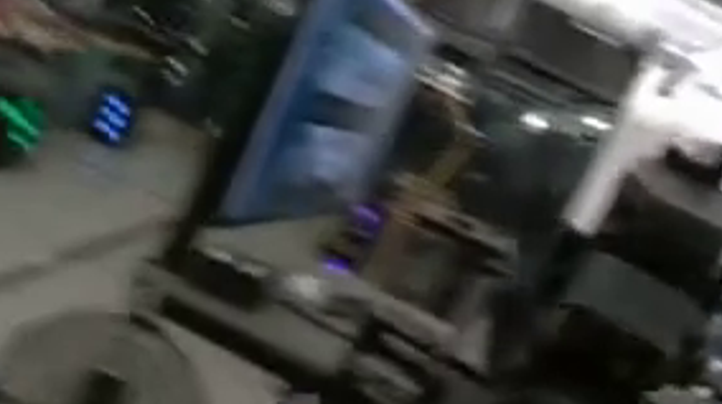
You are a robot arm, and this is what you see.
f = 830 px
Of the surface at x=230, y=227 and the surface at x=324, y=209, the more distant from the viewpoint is the surface at x=324, y=209.
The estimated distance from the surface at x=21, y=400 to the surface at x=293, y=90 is 1.4 m.
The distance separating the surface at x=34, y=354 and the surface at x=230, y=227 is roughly 1.2 m.
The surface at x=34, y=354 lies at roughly 2.1 m from the camera.
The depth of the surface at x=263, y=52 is 1.2 m.
